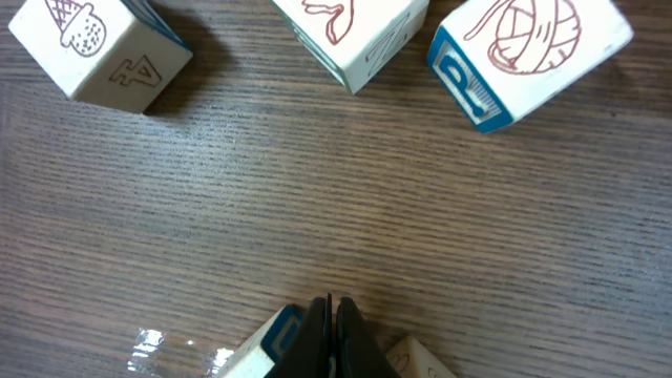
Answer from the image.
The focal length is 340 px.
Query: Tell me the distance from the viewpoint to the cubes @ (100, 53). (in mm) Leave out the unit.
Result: 91
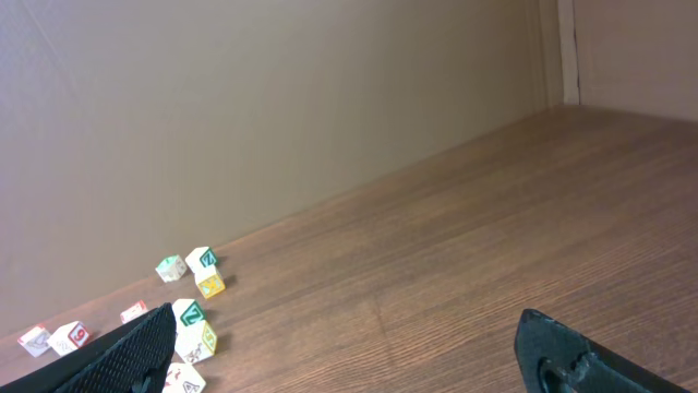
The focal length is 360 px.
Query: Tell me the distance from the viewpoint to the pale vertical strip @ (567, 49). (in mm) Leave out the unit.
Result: 604
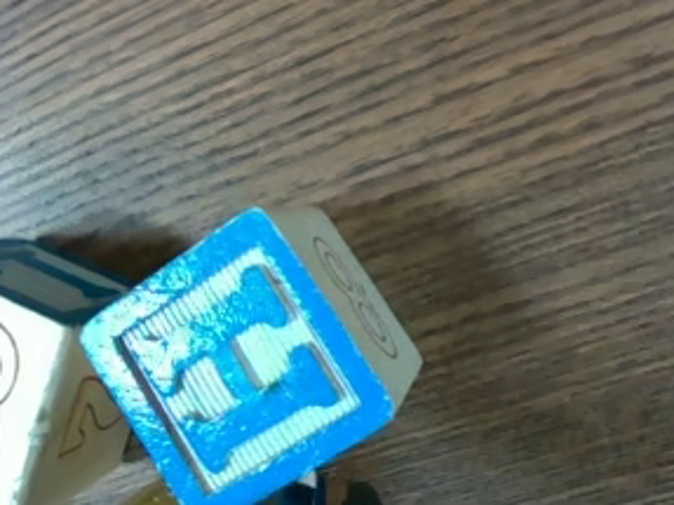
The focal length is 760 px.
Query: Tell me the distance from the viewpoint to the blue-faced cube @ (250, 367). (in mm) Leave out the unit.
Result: 90
